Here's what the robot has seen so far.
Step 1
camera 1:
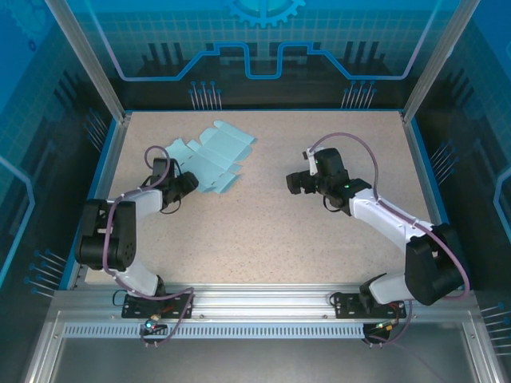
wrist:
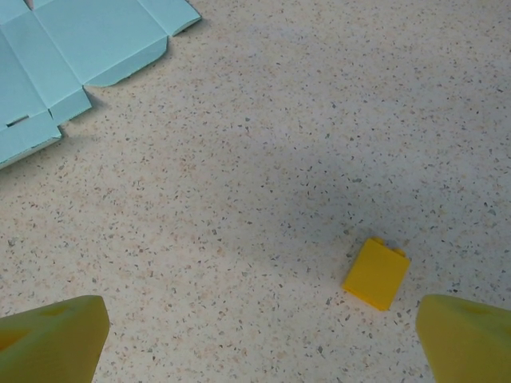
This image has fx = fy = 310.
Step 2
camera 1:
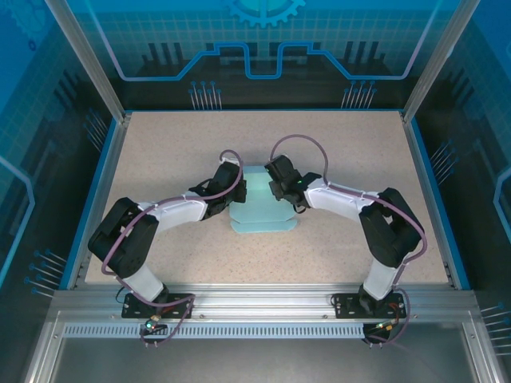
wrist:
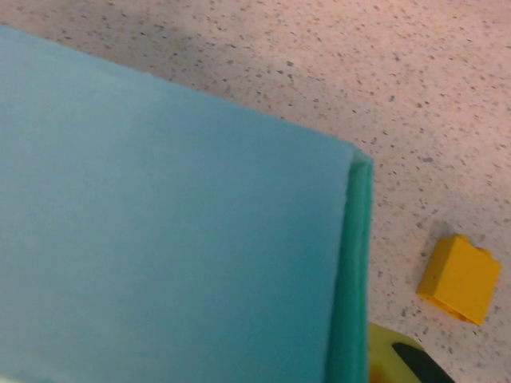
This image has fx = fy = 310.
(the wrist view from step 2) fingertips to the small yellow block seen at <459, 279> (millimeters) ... 136
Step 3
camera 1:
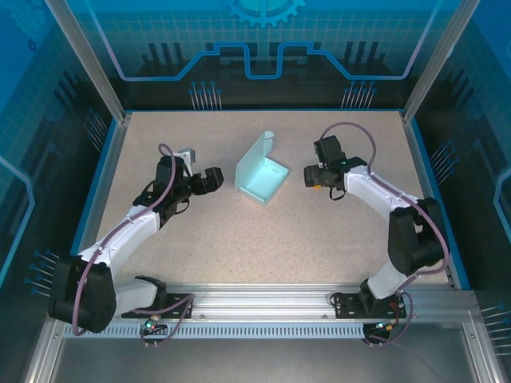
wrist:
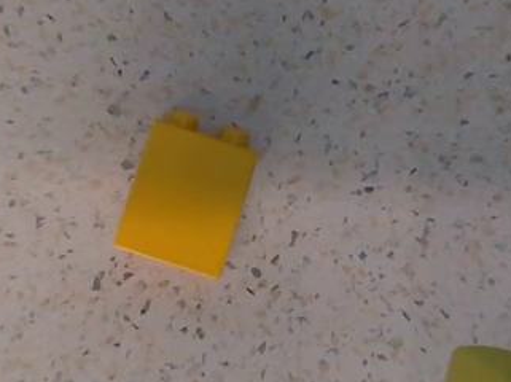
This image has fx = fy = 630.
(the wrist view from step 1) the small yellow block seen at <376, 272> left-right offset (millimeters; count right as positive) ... +79
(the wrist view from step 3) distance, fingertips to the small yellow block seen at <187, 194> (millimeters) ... 86
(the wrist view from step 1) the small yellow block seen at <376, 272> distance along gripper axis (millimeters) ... 97
